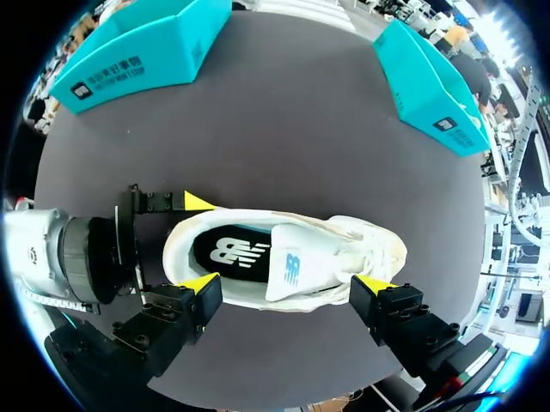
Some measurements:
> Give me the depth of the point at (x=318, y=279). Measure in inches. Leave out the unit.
5.7
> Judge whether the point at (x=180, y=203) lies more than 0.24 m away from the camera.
No
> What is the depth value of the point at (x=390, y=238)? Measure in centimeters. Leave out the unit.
19.0
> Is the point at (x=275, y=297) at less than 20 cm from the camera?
Yes
